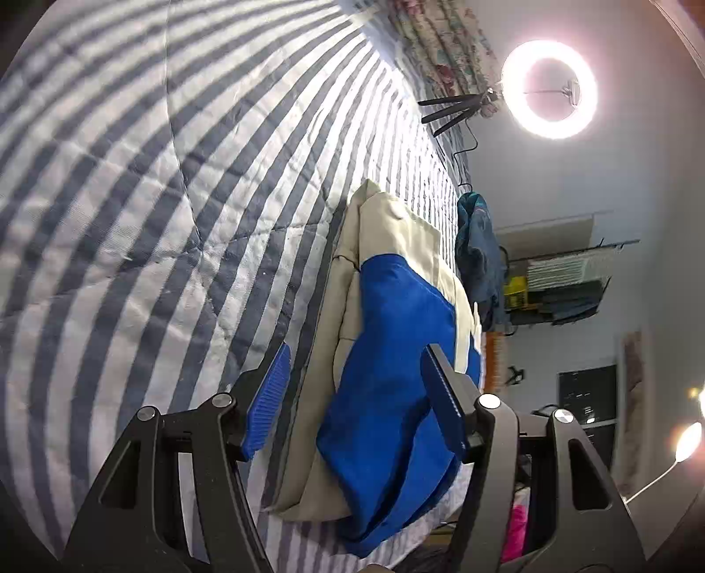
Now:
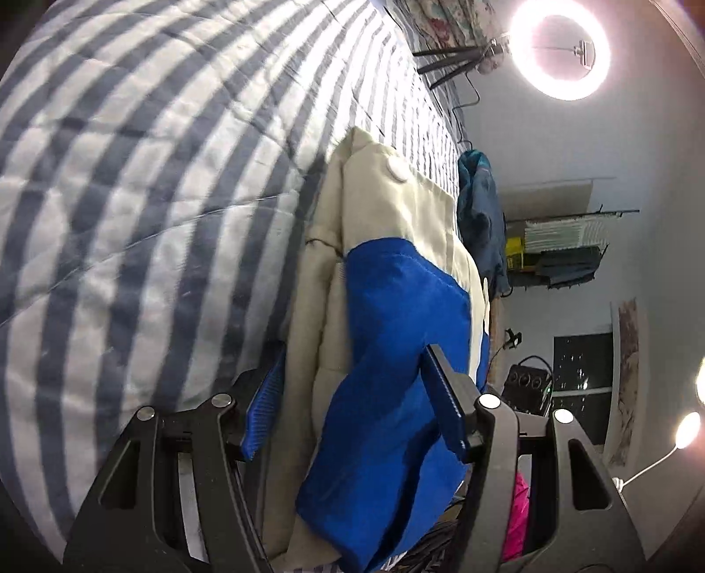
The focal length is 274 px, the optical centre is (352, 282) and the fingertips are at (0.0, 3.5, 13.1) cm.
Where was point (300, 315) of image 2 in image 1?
[328, 306]
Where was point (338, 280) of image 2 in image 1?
[355, 284]
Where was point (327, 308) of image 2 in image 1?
[348, 303]
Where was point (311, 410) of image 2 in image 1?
[333, 372]
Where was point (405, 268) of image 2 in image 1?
[398, 272]
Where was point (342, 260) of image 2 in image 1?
[357, 271]
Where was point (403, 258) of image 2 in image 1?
[397, 266]
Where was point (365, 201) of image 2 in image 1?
[373, 231]
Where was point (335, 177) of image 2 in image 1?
[354, 214]
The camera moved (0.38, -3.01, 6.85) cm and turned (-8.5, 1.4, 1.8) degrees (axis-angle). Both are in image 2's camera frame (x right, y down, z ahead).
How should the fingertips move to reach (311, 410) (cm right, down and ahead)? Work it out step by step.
In image 1: (333, 372)
Lens distortion: too large to triangulate
Depth by eye ≈ 11.7 cm
Right of the camera ≈ -1.9 cm
Down from the camera ≈ 6.0 cm
Offset = (right, down, depth) - fingertips = (-1.9, 6.0, 11.7) - (0.0, 3.5, 13.1) = (-1.9, 2.5, -1.4) cm
Between the fingers? no
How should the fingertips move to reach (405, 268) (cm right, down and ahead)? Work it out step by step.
In image 1: (398, 272)
Lens distortion: small
Corrected for the turn = (398, 272) rotated by (8.5, -1.4, -1.8) degrees = (391, 230)
Disparity in y = 230 - 268 = -38 px
Pixels from centre = 230 - 282 = -52 px
Depth = (focal length · move down - pixels from centre · move ahead) / disparity = (274 · (-3.01) - (-52) · 6.85) / (-38) = (-824.74 - (-356.2)) / (-38) = -468.54 / (-38) = 12.3 cm
Right of the camera = (x - centre x) · depth / focal length = (405 - 352) · 12.3 / 274 = 2.4 cm
Down from the camera = (y - centre y) · depth / focal length = (268 - 282) · 12.3 / 274 = -0.6 cm
Offset = (right, down, depth) - fingertips = (2.4, -0.6, 12.3) - (0.0, 3.5, 13.1) = (2.4, -4.1, -0.8) cm
Between the fingers? no
